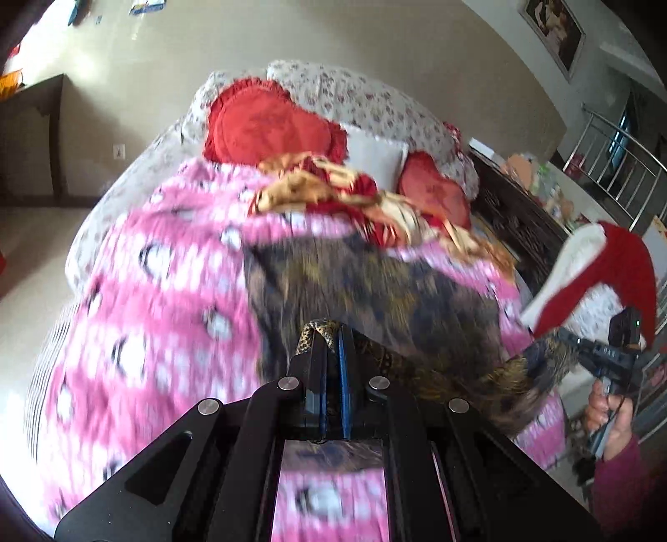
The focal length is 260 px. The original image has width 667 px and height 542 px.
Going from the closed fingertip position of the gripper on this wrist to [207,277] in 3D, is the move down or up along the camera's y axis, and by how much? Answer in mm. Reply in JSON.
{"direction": "up", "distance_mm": 28}

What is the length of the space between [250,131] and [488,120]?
4.937 feet

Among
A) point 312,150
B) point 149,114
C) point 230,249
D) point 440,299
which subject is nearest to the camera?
point 230,249

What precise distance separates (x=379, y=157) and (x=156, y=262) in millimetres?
777

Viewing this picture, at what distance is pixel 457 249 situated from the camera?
0.595 meters

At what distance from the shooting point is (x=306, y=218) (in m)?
0.429

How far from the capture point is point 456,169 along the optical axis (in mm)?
1082

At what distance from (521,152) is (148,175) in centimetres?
227.2

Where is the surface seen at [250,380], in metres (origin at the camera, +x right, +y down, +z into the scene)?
(-0.089, 0.120, 0.260)

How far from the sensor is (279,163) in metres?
0.606

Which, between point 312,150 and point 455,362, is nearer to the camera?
point 455,362

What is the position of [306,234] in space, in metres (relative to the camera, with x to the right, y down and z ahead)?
(-0.037, -0.061, 0.405)

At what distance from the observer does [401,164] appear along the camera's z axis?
0.915 m

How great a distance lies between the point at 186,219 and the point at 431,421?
415mm

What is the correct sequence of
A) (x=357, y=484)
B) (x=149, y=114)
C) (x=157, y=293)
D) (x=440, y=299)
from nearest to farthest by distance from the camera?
(x=357, y=484) → (x=157, y=293) → (x=440, y=299) → (x=149, y=114)

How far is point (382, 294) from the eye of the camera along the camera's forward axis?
38.7cm

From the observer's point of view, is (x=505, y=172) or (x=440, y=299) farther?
(x=505, y=172)

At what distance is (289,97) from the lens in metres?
0.728

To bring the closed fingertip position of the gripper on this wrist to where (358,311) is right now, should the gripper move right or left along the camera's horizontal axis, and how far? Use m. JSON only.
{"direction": "right", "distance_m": 0.041}

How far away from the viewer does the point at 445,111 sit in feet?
3.807

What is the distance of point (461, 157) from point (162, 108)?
4.870 ft

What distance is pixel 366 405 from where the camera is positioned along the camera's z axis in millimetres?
73

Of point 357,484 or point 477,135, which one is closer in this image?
point 357,484

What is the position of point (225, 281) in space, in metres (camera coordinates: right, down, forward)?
(-0.136, 0.011, 0.317)

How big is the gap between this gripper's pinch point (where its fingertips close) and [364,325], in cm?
23.5

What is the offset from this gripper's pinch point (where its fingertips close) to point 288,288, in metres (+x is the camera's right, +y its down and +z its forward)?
(-0.052, -0.016, 0.189)

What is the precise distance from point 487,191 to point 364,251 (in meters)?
1.280
